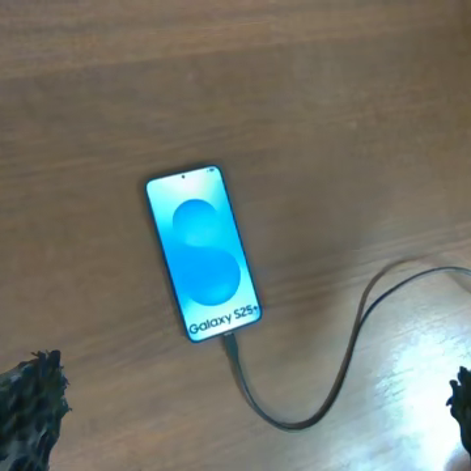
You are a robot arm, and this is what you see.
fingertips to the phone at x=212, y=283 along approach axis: 0.273 metres
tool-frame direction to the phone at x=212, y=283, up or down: Down
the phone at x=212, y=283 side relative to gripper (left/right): Left
